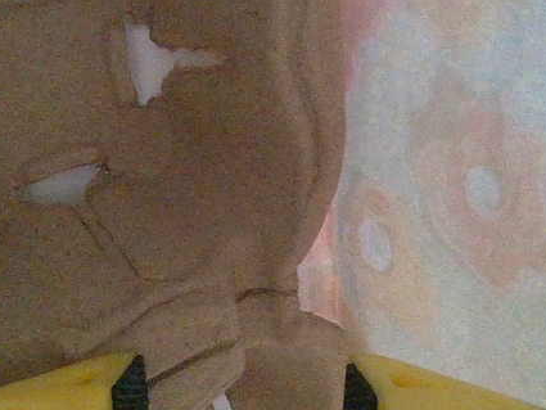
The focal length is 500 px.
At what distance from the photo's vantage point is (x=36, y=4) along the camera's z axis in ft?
0.370

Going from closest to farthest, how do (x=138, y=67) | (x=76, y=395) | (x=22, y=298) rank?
(x=76, y=395)
(x=22, y=298)
(x=138, y=67)

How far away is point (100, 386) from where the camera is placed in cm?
7.3

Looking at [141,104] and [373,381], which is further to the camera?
[141,104]

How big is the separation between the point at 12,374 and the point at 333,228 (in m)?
0.106

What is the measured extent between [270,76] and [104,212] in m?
0.056

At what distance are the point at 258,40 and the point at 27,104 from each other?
0.059 m

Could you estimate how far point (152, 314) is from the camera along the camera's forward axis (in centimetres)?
11.8

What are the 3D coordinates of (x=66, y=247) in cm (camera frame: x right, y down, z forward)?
(-5.0, 1.0, 11.8)

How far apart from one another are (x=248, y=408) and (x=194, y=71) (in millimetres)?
105

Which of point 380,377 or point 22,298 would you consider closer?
point 380,377

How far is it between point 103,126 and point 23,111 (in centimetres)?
2.0

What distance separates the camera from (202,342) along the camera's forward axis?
122 mm

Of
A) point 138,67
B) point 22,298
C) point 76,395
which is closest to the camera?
point 76,395

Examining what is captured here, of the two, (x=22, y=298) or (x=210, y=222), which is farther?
(x=210, y=222)

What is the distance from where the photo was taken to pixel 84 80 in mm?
122

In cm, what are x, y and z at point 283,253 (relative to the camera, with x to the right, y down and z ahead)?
(0.3, 1.4, 14.6)

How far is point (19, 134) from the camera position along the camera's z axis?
118 mm

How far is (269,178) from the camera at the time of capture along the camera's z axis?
142mm

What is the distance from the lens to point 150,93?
0.133m

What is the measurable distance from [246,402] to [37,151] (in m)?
0.100

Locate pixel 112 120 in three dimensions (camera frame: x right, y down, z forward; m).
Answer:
(-0.043, -0.022, 0.129)

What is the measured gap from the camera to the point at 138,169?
0.448 ft
